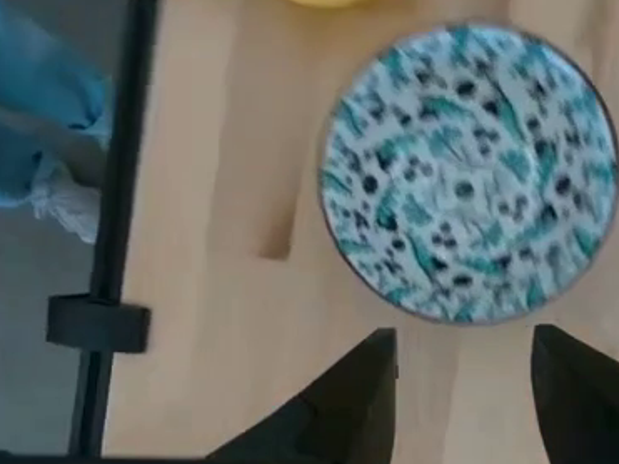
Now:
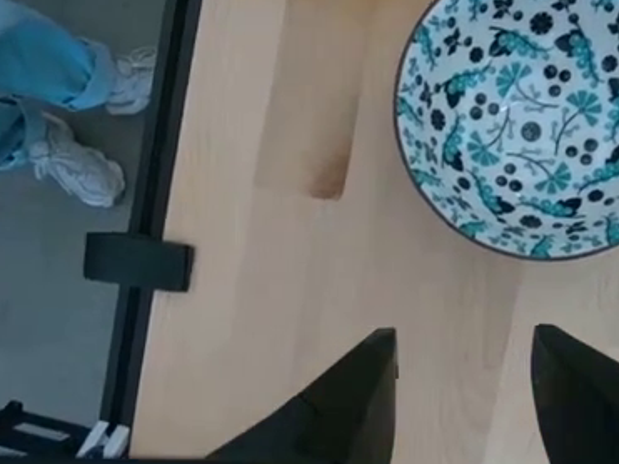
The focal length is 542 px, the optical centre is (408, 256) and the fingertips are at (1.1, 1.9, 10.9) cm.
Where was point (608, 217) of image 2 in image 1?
[532, 279]
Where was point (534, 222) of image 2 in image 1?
[466, 283]
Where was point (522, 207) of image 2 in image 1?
[456, 266]
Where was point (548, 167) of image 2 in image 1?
[481, 226]
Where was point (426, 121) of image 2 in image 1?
[356, 188]
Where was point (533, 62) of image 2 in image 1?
[462, 125]
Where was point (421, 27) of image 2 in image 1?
[343, 105]
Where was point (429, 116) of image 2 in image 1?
[360, 183]
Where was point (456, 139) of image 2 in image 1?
[391, 202]
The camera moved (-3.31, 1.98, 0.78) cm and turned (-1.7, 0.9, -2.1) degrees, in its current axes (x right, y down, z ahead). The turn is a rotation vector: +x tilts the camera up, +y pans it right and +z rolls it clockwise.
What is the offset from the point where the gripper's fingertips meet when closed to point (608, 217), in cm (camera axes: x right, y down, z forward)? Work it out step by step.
Match in image 1: (532, 279)
Lens distortion: small
With the camera's turn undone = (532, 279) rotated by (1.7, -0.9, 2.1) degrees = (522, 267)
Shift in x = 522 - 608 = -86 px
Pixels from centre = 522 - 408 = 114 px
Depth = (focal length · move right - pixels from centre · move ahead) / shift = (542 · (-3.31) - 114 · 0.78) / (-86) = (-1794.02 - 88.92) / (-86) = -1882.94 / (-86) = 21.9 cm
Right of the camera = (x - centre x) · depth / focal length = (608 - 408) · 21.9 / 542 = 8.1 cm
Down from the camera = (y - centre y) · depth / focal length = (217 - 256) · 21.9 / 542 = -1.6 cm
Offset = (right, down, depth) - fingertips = (8.1, -1.6, 21.9) - (1.1, 1.9, 10.9) = (7.0, -3.5, 11.0) cm
Between the fingers? no
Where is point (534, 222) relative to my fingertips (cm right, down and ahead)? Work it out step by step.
Match in image 1: (466, 283)
Lens distortion: small
With the camera's turn undone = (466, 283) rotated by (1.7, -0.9, 2.1) degrees = (457, 269)
Shift in x = 457 - 534 = -77 px
Pixels from centre = 457 - 408 = 49 px
Depth = (focal length · move right - pixels from centre · move ahead) / shift = (542 · (-3.31) - 49 · 0.78) / (-77) = (-1794.02 - 38.22) / (-77) = -1832.24 / (-77) = 23.8 cm
Right of the camera = (x - centre x) · depth / focal length = (534 - 408) · 23.8 / 542 = 5.5 cm
Down from the camera = (y - centre y) · depth / focal length = (222 - 256) · 23.8 / 542 = -1.5 cm
Offset = (right, down, depth) - fingertips = (5.5, -1.5, 23.8) - (1.1, 1.9, 10.9) = (4.4, -3.4, 12.9) cm
Between the fingers? no
